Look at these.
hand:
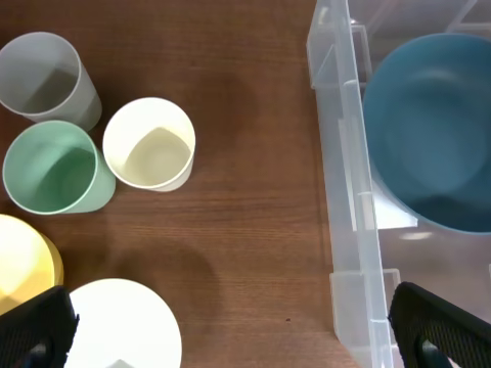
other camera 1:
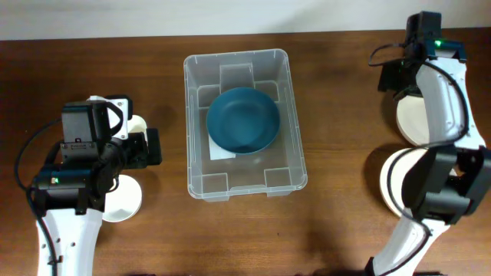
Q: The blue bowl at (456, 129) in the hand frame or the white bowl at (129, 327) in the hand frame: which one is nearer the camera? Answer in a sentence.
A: I'd say the white bowl.
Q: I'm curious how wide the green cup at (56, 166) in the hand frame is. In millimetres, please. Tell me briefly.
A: Approximately 78 millimeters.
